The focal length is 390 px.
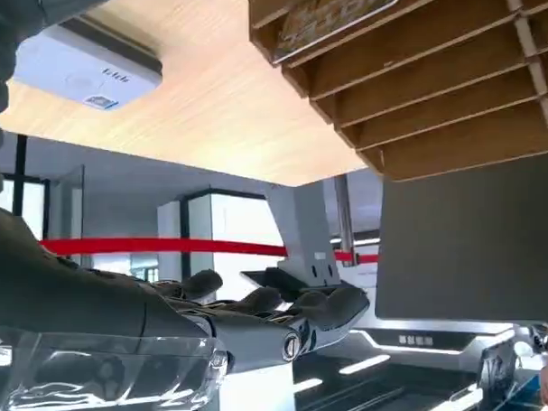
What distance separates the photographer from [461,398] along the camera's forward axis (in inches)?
180.52

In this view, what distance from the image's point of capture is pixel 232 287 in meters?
3.687

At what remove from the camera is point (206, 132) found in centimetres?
52.0

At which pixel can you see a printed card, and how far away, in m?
(335, 8), 0.148 m

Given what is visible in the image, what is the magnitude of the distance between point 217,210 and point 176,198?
1.945 ft

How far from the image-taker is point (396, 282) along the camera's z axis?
35.4 centimetres

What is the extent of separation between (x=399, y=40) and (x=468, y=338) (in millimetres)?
8196

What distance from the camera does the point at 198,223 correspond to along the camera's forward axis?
3937mm

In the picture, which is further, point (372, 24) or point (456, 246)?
point (456, 246)

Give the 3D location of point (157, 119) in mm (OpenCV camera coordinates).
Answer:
(-141, -104, 470)

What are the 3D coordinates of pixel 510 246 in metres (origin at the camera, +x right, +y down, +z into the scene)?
(0.187, 0.032, 0.311)

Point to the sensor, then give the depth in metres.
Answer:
[88,68], 0.301 metres

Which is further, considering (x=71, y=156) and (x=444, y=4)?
(x=71, y=156)

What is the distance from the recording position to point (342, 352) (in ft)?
29.565

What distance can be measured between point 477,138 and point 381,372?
8351 mm

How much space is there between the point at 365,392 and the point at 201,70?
737.6 cm

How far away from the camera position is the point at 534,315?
0.949 ft

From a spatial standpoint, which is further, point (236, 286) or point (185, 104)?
point (236, 286)

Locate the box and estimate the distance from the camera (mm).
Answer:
(461, 85), 193 mm

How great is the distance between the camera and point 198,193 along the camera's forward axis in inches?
155.82
